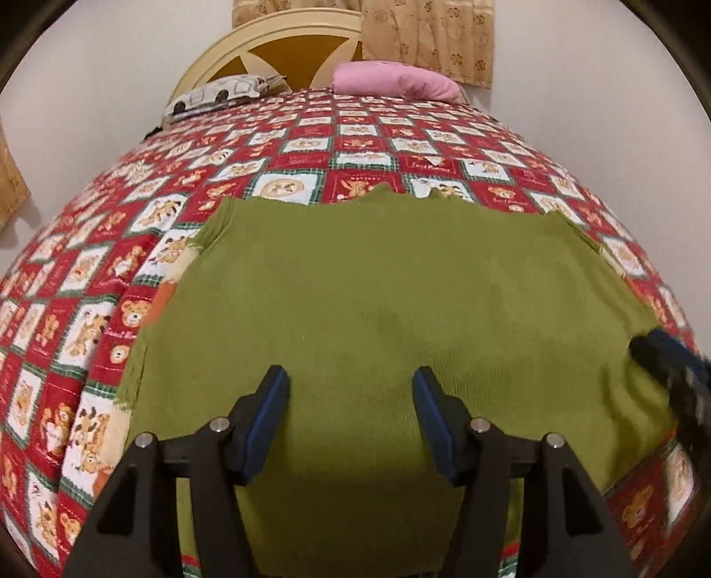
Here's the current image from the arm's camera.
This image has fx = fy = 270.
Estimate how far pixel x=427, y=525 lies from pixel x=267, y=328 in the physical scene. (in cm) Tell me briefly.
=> Looks like 12.2 cm.
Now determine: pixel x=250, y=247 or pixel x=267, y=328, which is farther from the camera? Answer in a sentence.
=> Pixel x=250, y=247 is farther.
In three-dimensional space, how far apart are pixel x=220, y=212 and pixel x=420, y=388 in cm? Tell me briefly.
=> Somewhere around 21.4 cm.
